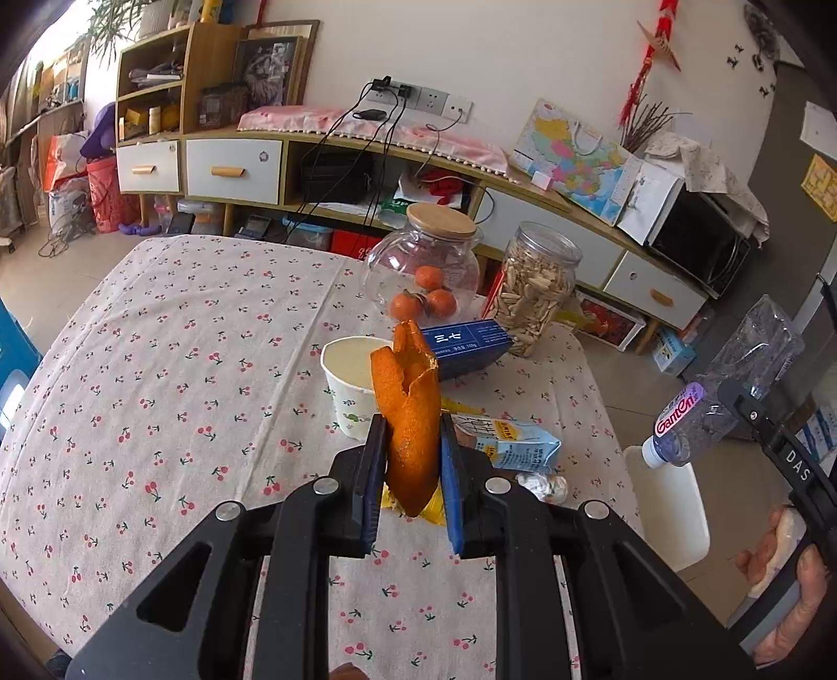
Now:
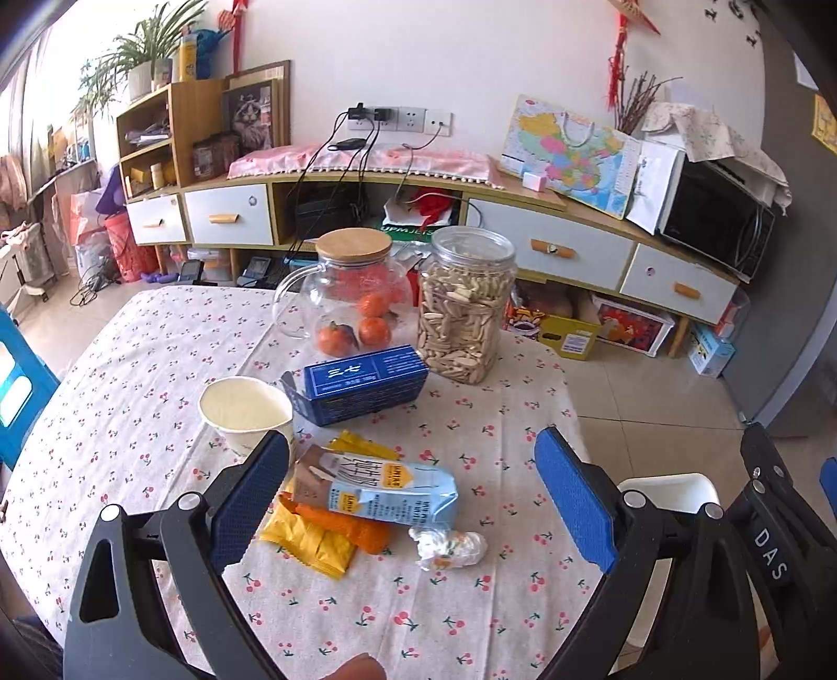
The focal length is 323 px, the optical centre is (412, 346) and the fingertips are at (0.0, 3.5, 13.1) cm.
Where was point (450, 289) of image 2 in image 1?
[531, 275]
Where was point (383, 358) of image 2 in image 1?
[476, 328]
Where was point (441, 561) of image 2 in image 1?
[547, 499]
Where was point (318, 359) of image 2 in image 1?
[389, 324]
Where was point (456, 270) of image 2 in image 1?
[540, 261]
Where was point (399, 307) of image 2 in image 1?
[455, 283]
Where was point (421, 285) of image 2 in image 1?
[506, 269]
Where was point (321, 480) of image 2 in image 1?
[468, 435]
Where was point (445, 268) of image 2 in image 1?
[529, 257]
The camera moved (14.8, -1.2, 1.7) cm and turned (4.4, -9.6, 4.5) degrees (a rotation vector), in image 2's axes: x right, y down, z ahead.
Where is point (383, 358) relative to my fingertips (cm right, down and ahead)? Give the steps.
Same point in image 1: (476, 328)
Lens distortion: small
Corrected for the turn = (476, 328) rotated by (-4.4, 9.6, -4.5) degrees = (534, 345)
Shift in x = 534 - 383 = 151 px
Pixels from centre = 534 - 412 = 122 px
Depth = (focal length * move right - pixels from centre * move ahead) / shift = (323 * 14.8 - 122 * 1.7) / 151 = (4780.4 - 207.4) / 151 = 4573 / 151 = 30.3 cm
Right of the camera = (x - centre x) * depth / focal length = (383 - 412) * 30.3 / 323 = -2.7 cm
Down from the camera = (y - centre y) * depth / focal length = (358 - 346) * 30.3 / 323 = 1.1 cm
Offset = (right, down, depth) - fingertips = (-2.7, 1.1, 30.3) - (0.0, 3.5, 13.1) = (-2.7, -2.4, 17.2) cm
Is that point where the fingertips would close? no
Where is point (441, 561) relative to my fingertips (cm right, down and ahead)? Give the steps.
Same point in image 1: (547, 499)
Lens distortion: too large to triangulate
Estimated depth: about 19.6 cm
Right of the camera: about 2.2 cm
Down from the camera: about 15.6 cm
Offset = (right, down, depth) - fingertips = (2.2, 15.6, 19.6) - (0.0, 3.5, 13.1) = (2.2, 12.1, 6.5) cm
Is that point where the fingertips would close? no
